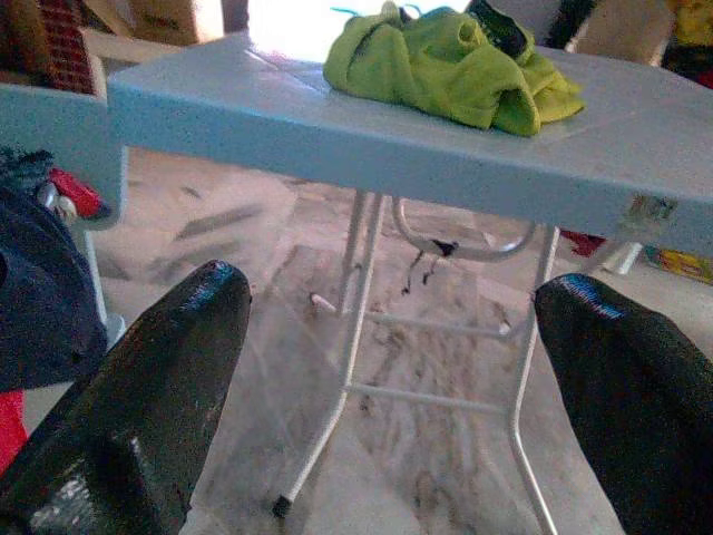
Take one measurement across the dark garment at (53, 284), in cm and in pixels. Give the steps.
Actual size ~ 15.7 cm
Edges: (53, 216), (53, 382)
Size in the image = 382 - 216 = 166 px
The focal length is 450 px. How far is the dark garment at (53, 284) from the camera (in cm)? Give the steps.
Distance = focal length * actual size / size in the image = 450 * 15.7 / 166 = 42.6 cm
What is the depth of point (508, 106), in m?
0.328
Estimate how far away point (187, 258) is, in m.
1.354
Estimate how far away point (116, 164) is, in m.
0.606
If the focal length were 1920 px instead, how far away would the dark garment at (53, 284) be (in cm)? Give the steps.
Distance = focal length * actual size / size in the image = 1920 * 15.7 / 166 = 181.6 cm
